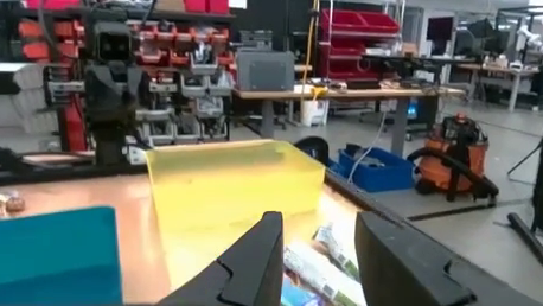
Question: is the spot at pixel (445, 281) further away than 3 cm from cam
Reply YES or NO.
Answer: YES

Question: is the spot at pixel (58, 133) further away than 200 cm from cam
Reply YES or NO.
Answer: YES

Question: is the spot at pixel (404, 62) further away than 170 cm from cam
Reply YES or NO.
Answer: YES

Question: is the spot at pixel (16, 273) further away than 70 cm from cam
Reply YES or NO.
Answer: NO

